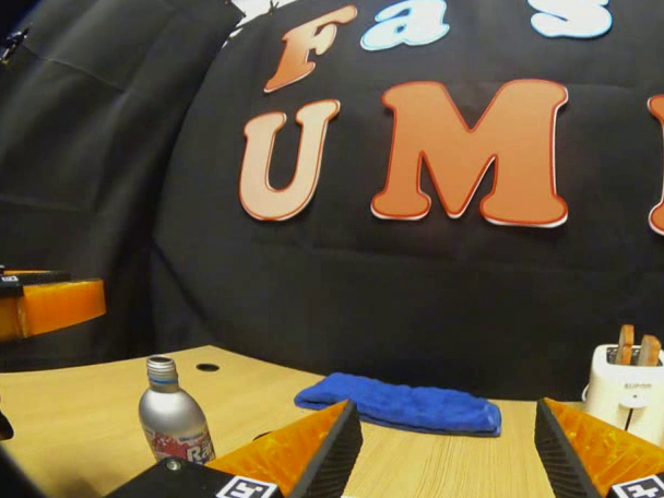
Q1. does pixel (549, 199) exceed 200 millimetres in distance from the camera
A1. Yes.

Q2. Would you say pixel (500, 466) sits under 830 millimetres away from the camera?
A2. Yes.

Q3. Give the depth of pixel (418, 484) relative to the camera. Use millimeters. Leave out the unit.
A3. 334

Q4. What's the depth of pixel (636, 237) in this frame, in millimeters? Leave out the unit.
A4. 401

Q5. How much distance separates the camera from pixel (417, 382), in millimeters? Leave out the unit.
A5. 656

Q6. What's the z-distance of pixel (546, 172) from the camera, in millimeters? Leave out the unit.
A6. 499

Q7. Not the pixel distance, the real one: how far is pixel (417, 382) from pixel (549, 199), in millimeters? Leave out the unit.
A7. 486

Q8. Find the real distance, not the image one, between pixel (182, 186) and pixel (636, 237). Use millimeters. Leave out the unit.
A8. 1273

